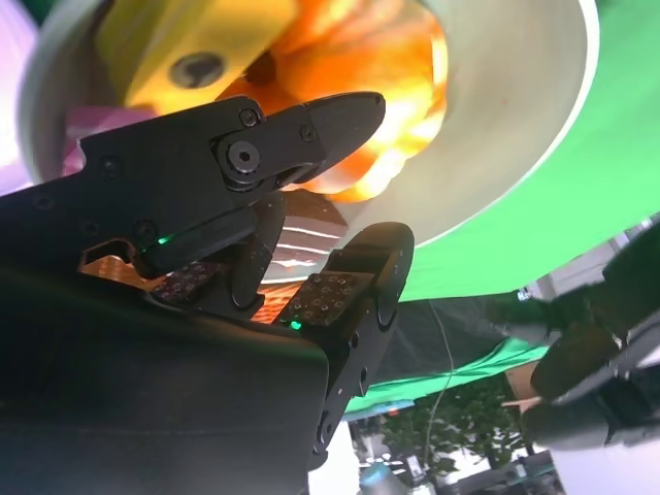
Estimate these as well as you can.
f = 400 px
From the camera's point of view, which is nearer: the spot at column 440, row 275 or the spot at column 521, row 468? The spot at column 440, row 275.
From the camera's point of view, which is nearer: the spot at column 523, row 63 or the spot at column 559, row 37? The spot at column 559, row 37.
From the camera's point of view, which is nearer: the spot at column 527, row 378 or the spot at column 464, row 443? The spot at column 527, row 378.
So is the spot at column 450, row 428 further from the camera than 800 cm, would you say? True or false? False.
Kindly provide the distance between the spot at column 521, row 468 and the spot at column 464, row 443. Approx. 89 cm.
